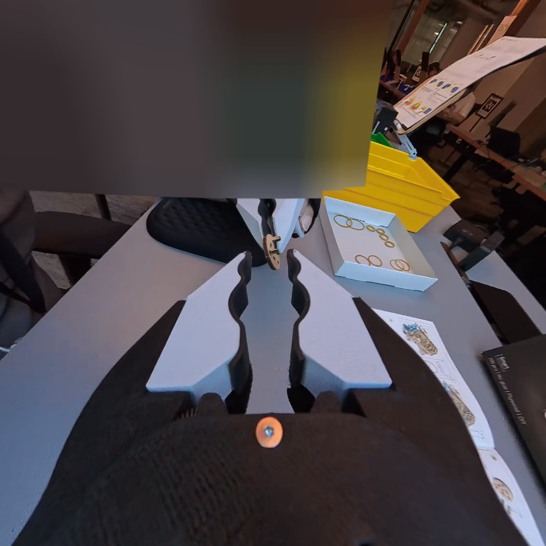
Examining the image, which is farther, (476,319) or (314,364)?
(476,319)

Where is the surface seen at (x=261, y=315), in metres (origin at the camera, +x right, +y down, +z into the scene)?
(-0.014, 0.052, 0.277)

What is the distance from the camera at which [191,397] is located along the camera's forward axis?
0.063 meters

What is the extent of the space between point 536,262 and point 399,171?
2218 millimetres

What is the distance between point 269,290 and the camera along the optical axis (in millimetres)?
306

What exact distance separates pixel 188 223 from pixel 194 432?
1.020 ft

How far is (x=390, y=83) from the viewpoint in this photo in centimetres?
445.0

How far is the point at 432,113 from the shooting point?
0.882m

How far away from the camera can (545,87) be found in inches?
187.60

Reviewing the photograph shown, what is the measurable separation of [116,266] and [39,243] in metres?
0.243

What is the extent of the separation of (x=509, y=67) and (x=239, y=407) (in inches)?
308.47

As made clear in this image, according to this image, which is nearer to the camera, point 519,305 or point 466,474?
point 466,474

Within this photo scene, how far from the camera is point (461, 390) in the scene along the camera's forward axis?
27.4 cm

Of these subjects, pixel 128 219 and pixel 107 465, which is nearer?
pixel 107 465

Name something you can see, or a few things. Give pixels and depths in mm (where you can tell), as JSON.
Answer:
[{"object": "yellow bin", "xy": [404, 189], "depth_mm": 448}, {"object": "instruction sheet", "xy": [445, 382]}]

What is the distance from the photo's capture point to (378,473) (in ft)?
0.145

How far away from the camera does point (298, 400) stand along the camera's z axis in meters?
0.223

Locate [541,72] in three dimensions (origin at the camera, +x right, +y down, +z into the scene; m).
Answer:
(5.446, -4.052, 4.640)
